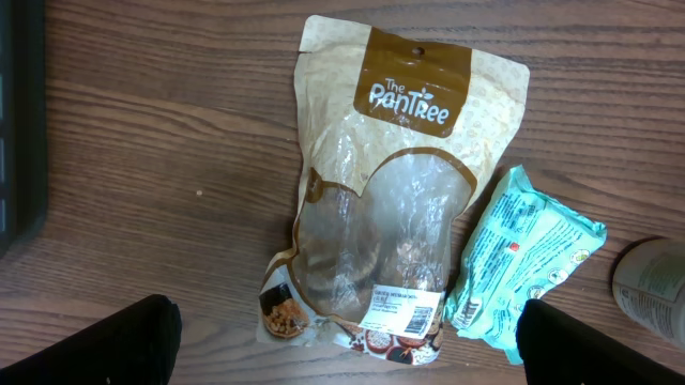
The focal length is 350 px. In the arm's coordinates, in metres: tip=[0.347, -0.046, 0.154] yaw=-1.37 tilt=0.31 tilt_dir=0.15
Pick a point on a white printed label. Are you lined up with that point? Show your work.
White printed label: at (402, 308)
Where the gripper would land: (339, 219)
Error right in the image ≈ 0.042 m
Error up in the image ≈ -0.061 m
Image right, in the arm's axes = (cos(yaw), sin(yaw)) = (cos(-1.37), sin(-1.37)) = (0.199, -0.980)
Image up, in the arm's axes = (-sin(yaw), cos(yaw)) = (0.980, 0.199)
Move = error right · image right + error up · image up = 0.042 · (0.199, -0.980) + (-0.061) · (0.980, 0.199) = (-0.051, -0.053) m
New position = tip + move = (0.347, -0.046) + (-0.051, -0.053) = (0.296, -0.099) m
Distance to move = √((-0.051)² + (-0.053)²) = 0.074 m
Lined up (within 0.02 m)? 0.074 ≥ 0.02, so no
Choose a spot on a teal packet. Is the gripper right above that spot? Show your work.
Teal packet: at (533, 240)
Where the gripper would land: (339, 219)
Error right in the image ≈ 0.127 m
Error up in the image ≈ -0.015 m
Image right, in the arm's axes = (cos(yaw), sin(yaw)) = (cos(-1.37), sin(-1.37)) = (0.199, -0.980)
Image up, in the arm's axes = (-sin(yaw), cos(yaw)) = (0.980, 0.199)
Move = error right · image right + error up · image up = 0.127 · (0.199, -0.980) + (-0.015) · (0.980, 0.199) = (0.011, -0.127) m
New position = tip + move = (0.347, -0.046) + (0.011, -0.127) = (0.358, -0.173) m
Distance to move = √(0.011² + (-0.127)²) = 0.127 m
Lined up (within 0.02 m)? 0.127 ≥ 0.02, so no
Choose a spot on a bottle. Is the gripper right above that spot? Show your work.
Bottle: at (648, 285)
Where the gripper would land: (339, 219)
Error right in the image ≈ 0.209 m
Error up in the image ≈ -0.046 m
Image right, in the arm's axes = (cos(yaw), sin(yaw)) = (cos(-1.37), sin(-1.37)) = (0.199, -0.980)
Image up, in the arm's axes = (-sin(yaw), cos(yaw)) = (0.980, 0.199)
Move = error right · image right + error up · image up = 0.209 · (0.199, -0.980) + (-0.046) · (0.980, 0.199) = (-0.003, -0.214) m
New position = tip + move = (0.347, -0.046) + (-0.003, -0.214) = (0.344, -0.260) m
Distance to move = √((-0.003)² + (-0.214)²) = 0.214 m
Lined up (within 0.02 m)? 0.214 ≥ 0.02, so no
